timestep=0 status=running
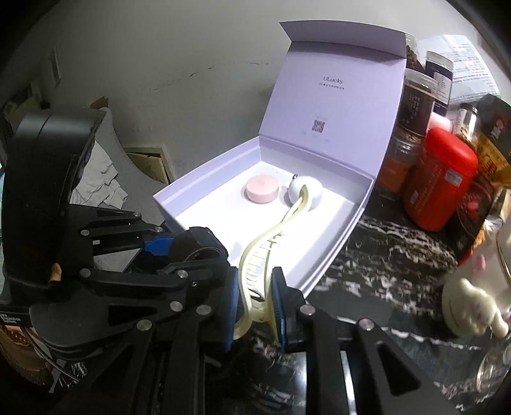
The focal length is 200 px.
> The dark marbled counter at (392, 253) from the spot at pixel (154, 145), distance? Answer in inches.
36.0 inches
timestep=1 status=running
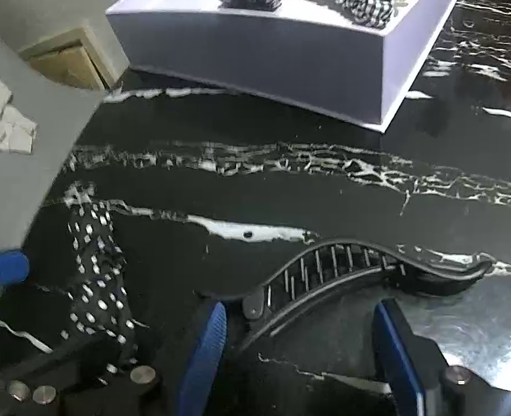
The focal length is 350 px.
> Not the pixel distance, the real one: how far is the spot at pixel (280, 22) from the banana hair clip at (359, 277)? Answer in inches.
4.7 inches
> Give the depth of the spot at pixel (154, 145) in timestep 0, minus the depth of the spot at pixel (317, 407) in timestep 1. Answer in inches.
25.4 inches
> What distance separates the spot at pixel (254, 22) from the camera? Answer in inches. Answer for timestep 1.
6.2 inches
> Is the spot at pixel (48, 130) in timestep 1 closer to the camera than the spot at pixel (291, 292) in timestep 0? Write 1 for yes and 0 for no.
0
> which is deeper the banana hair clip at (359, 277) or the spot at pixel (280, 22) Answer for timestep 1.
the spot at pixel (280, 22)
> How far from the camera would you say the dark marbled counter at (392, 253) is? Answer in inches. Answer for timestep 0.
8.6 inches
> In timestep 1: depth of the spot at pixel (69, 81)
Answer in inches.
32.2 inches
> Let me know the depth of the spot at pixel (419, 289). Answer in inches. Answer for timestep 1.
4.9 inches
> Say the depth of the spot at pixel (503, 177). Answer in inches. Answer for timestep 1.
5.4 inches
